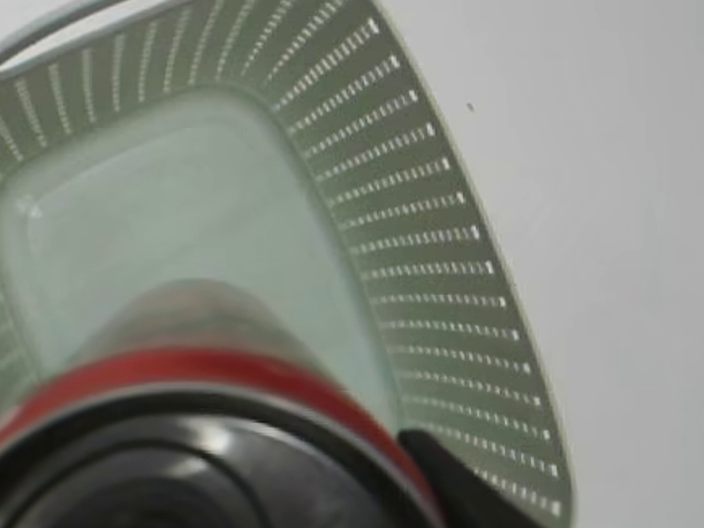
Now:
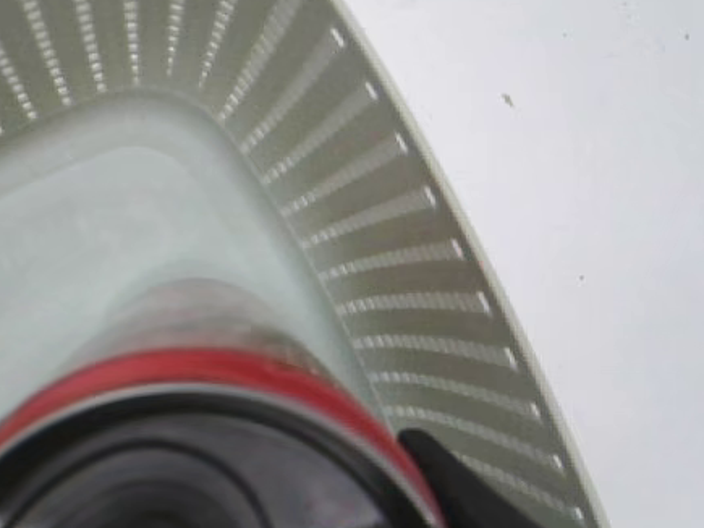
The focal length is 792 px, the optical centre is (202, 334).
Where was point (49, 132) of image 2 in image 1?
[149, 111]
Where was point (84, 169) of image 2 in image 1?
[172, 140]
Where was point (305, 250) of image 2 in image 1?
[333, 213]
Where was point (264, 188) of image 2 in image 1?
[304, 161]
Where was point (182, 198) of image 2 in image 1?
[242, 165]
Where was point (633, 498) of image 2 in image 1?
hidden
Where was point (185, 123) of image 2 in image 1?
[247, 111]
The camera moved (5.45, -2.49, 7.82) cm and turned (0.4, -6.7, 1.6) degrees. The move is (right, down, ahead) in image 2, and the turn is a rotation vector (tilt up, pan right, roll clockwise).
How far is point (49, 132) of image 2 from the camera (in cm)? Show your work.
Same point in image 1: (149, 111)
Lens distortion: small
Without the rotation = (149, 111) rotated by (-0.4, 6.7, -1.6) degrees = (236, 118)
Parallax in x = 236 - 49 = 187 px
Pixels from centre = 236 - 202 = 34 px
Depth = (focal length * move right - pixels from centre * move ahead) / parallax = (792 * 5.45 - 34 * 7.82) / 187 = (4316.4 - 265.88) / 187 = 4050.52 / 187 = 21.7 cm
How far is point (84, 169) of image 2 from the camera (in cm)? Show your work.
Same point in image 1: (172, 140)
Lens distortion: small
Without the rotation = (172, 140) rotated by (-0.4, 6.7, -1.6) degrees = (259, 145)
Parallax in x = 259 - 84 = 175 px
Pixels from centre = 259 - 202 = 57 px
Depth = (focal length * move right - pixels from centre * move ahead) / parallax = (792 * 5.45 - 57 * 7.82) / 175 = (4316.4 - 445.74) / 175 = 3870.66 / 175 = 22.1 cm
